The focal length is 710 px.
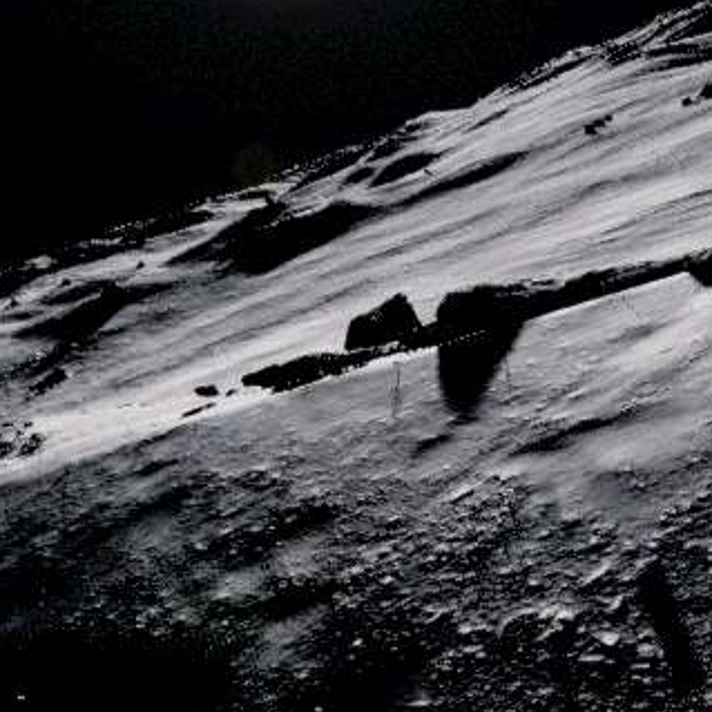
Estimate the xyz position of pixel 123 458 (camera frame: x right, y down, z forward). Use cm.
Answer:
(-327, 141, 975)

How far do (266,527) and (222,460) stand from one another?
193 centimetres

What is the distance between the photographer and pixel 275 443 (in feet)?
27.0

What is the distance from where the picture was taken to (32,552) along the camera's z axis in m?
8.34

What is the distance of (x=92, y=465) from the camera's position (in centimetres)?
1006

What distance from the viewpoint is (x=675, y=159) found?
242ft

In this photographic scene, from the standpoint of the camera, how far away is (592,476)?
504 cm

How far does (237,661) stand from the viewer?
5.19 meters

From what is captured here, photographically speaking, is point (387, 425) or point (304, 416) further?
point (304, 416)

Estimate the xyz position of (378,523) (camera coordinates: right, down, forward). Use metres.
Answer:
(0.12, 1.31, 6.02)

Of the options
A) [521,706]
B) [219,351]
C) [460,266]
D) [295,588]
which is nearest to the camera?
[521,706]

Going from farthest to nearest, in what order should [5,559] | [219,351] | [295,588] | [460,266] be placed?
1. [219,351]
2. [460,266]
3. [5,559]
4. [295,588]

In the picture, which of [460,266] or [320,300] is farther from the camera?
[320,300]

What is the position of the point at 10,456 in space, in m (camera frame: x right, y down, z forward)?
(-14.33, 4.14, 28.14)

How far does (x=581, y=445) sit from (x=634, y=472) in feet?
2.33

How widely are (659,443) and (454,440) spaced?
6.69ft

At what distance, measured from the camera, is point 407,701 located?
4167mm

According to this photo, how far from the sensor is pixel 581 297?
9173 millimetres

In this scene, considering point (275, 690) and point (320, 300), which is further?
point (320, 300)

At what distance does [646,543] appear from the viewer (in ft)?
14.2

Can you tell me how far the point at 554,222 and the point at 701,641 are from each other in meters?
65.5

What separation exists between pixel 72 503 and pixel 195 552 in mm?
3294

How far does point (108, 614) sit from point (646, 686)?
4.55 metres
